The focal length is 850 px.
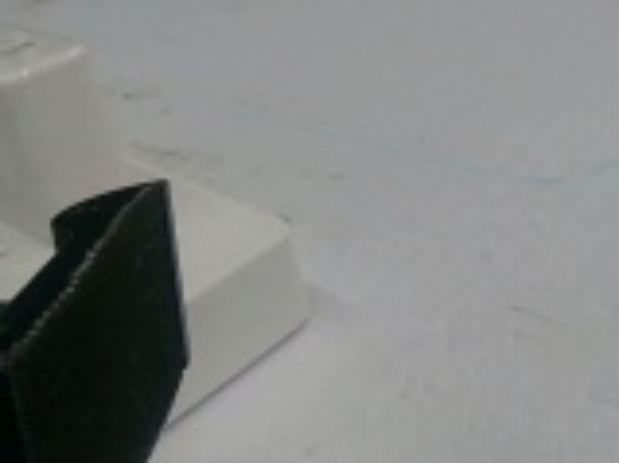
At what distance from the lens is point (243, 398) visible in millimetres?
216

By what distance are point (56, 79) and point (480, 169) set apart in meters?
0.145

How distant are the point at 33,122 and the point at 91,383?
0.148 m

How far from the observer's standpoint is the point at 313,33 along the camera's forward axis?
17.69 inches

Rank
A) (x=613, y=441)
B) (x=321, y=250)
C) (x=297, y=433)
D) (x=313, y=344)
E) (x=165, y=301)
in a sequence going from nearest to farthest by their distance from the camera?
(x=165, y=301) < (x=613, y=441) < (x=297, y=433) < (x=313, y=344) < (x=321, y=250)

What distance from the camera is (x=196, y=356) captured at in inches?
8.22

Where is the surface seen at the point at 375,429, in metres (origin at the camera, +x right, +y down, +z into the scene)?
(0.016, 0.047, 0.198)

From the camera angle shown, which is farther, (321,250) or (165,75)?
(165,75)

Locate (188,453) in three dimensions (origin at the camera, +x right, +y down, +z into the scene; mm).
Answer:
(-28, 53, 203)

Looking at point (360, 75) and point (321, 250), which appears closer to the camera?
point (321, 250)

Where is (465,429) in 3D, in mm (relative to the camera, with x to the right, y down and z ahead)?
(36, 46, 193)

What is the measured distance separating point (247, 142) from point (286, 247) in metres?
0.132

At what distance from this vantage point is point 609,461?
0.582ft

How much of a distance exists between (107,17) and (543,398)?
407mm

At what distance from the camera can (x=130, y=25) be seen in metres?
0.504

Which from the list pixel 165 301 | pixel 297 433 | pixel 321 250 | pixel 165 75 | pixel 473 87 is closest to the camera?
pixel 165 301

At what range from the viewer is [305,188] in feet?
1.003

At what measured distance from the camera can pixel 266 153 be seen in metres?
0.335

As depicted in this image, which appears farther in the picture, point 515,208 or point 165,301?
point 515,208

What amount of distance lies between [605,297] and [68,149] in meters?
0.149

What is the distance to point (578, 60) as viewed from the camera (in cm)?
36.5

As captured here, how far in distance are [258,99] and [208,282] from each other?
18.7cm

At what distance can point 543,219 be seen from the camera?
26.3 centimetres
